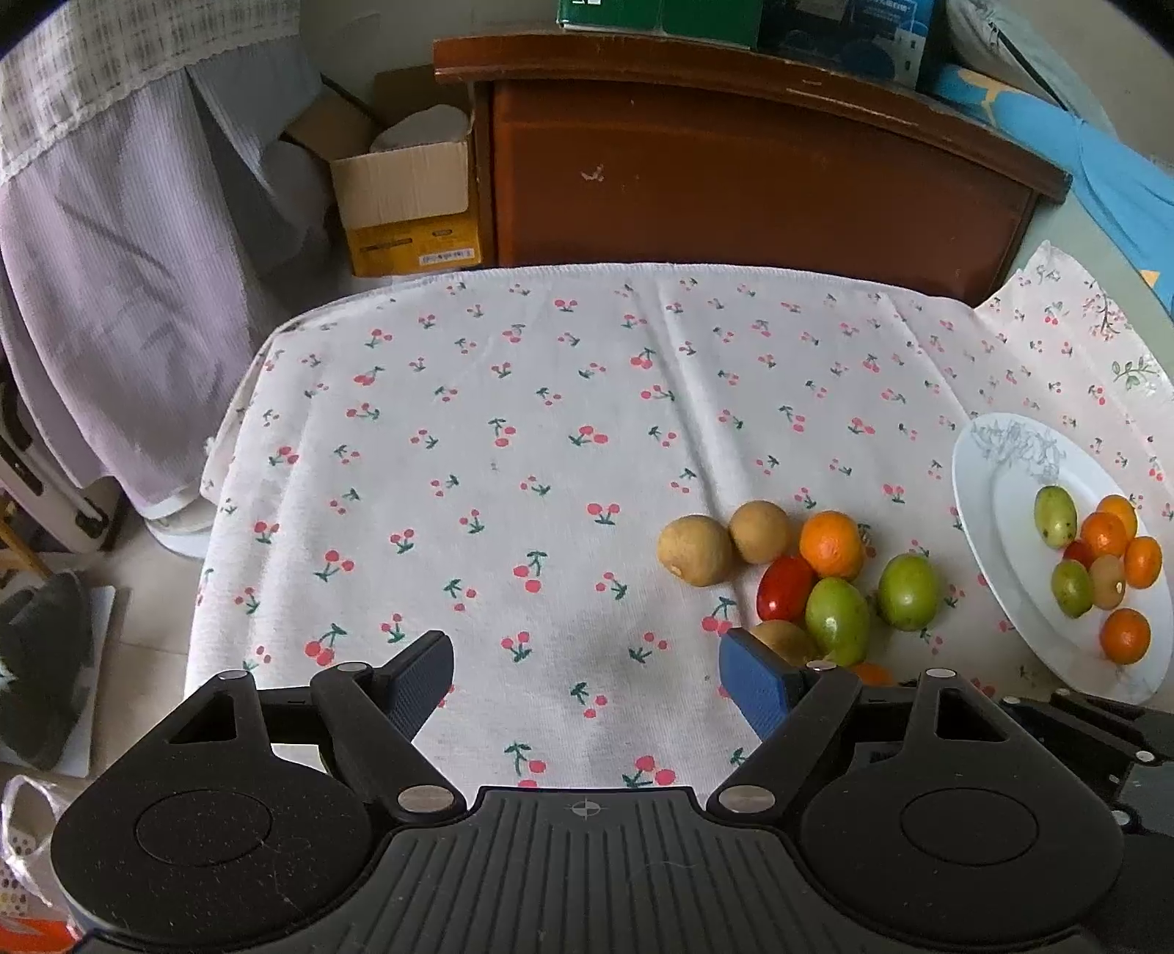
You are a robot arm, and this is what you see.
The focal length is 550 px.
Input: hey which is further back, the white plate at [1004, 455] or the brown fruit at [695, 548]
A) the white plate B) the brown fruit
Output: A) the white plate
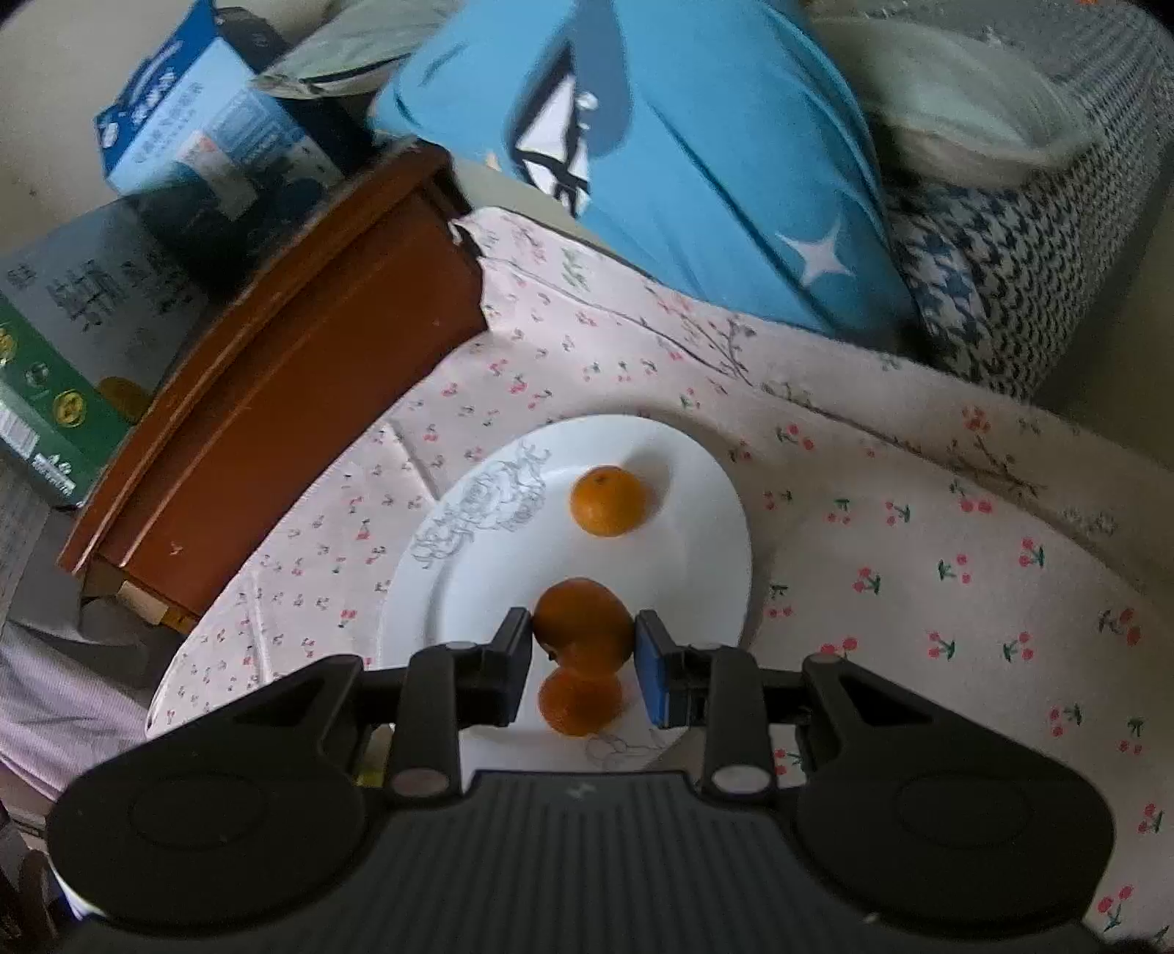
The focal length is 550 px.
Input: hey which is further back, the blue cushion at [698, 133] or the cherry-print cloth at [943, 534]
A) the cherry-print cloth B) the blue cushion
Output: A) the cherry-print cloth
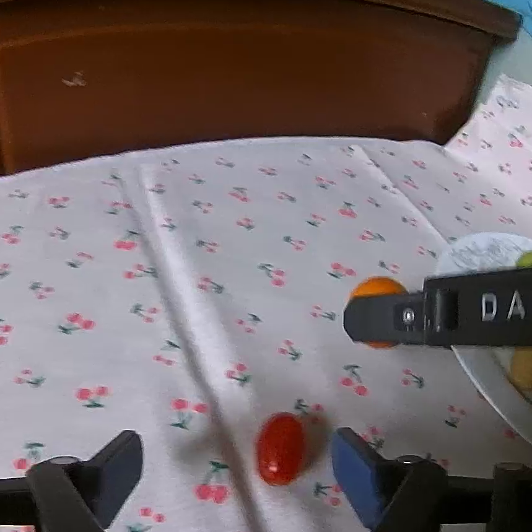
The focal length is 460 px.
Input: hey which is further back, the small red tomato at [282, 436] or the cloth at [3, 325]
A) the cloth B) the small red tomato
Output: A) the cloth
